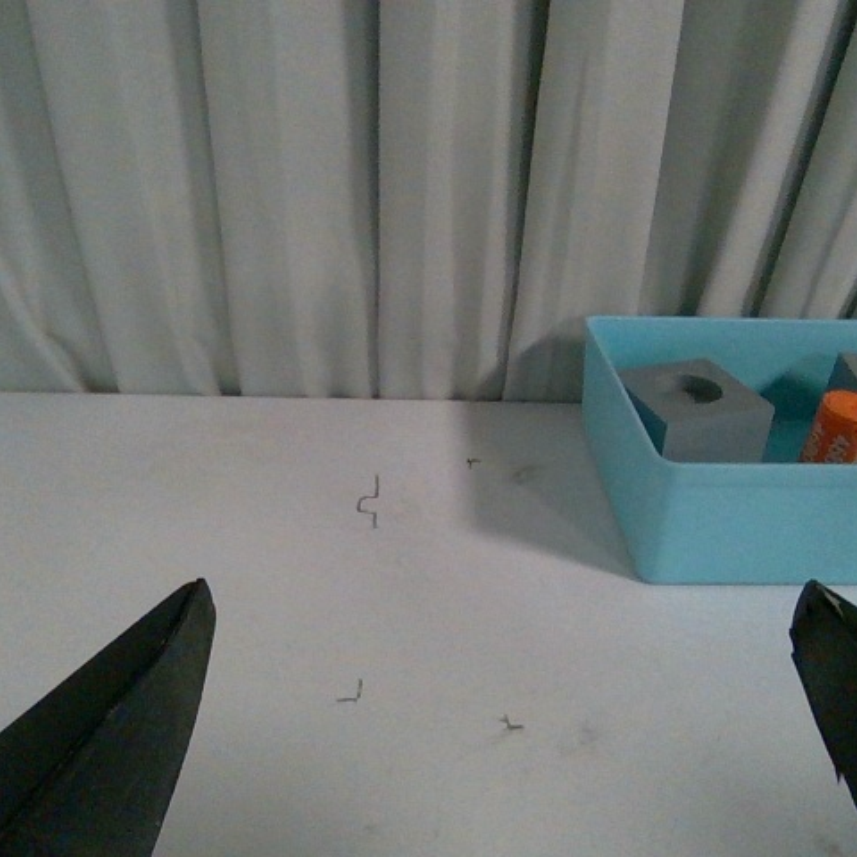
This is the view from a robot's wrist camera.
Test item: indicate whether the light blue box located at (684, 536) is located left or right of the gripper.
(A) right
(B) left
A
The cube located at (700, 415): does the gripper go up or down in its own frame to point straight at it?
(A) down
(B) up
A
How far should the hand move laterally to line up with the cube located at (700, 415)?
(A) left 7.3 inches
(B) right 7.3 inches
B
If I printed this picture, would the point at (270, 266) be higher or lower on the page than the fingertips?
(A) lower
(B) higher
B
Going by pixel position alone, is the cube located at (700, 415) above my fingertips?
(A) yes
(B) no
A
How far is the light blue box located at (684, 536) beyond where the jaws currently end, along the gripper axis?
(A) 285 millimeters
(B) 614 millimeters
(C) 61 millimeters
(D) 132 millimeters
A
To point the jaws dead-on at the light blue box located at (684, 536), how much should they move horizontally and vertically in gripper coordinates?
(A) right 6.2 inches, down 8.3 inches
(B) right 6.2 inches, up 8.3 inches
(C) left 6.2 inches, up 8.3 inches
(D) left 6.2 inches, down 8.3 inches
A
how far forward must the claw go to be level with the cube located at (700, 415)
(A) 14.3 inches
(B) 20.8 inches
A
